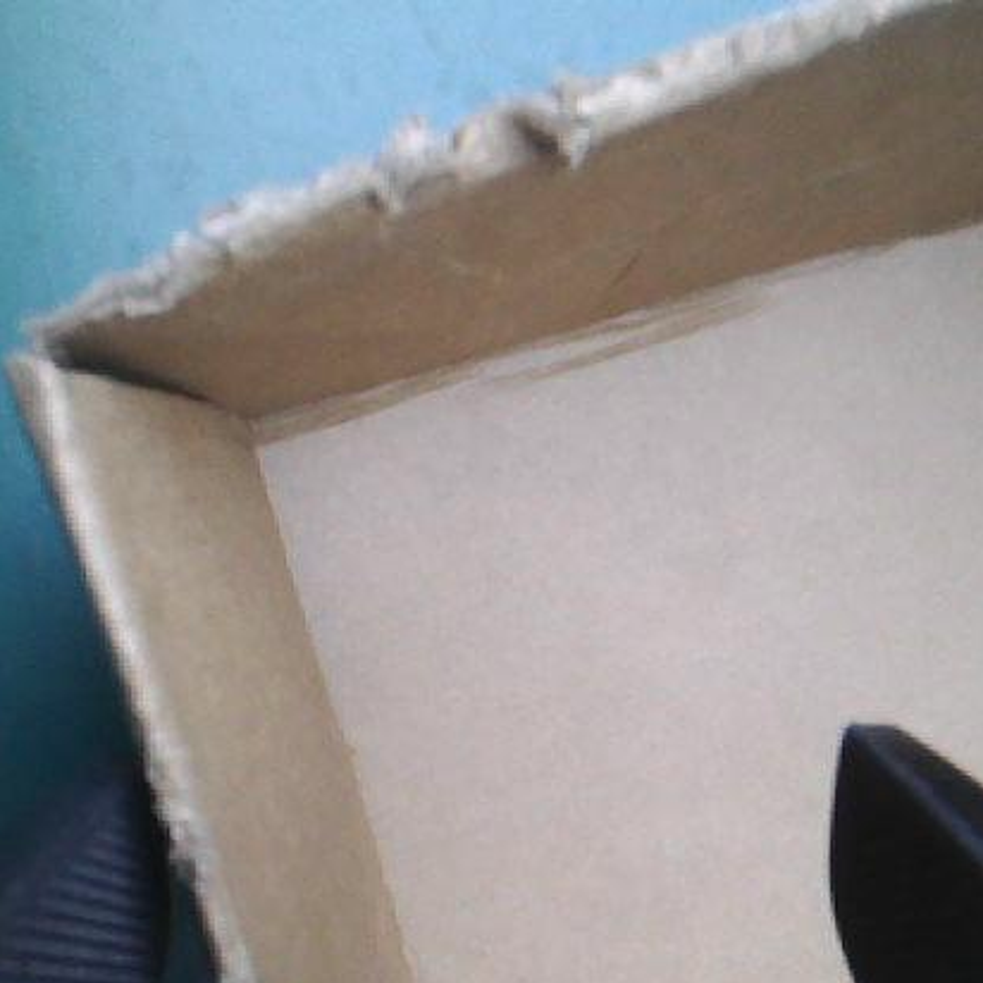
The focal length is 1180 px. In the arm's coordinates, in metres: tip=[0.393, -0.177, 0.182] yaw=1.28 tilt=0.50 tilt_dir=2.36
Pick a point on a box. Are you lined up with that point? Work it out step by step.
Box: at (728, 404)
Spot straight below the gripper: (374, 736)
Offset right in the image ≈ 0.062 m
Offset up in the image ≈ 0.056 m
Image right, in the arm's axes = (cos(yaw), sin(yaw)) = (cos(1.28), sin(1.28)) = (0.287, 0.958)
Image up, in the arm's axes = (-sin(yaw), cos(yaw)) = (-0.958, 0.287)
Move = offset right · image right + offset up · image up = 0.062 · (0.287, 0.958) + 0.056 · (-0.958, 0.287) = (-0.036, 0.075) m
New position = tip + move = (0.393, -0.177) + (-0.036, 0.075) = (0.357, -0.102) m
Distance to move = √((-0.036)² + 0.075²) = 0.083 m
Lined up (within 0.02 m)? 0.083 ≥ 0.02, so no
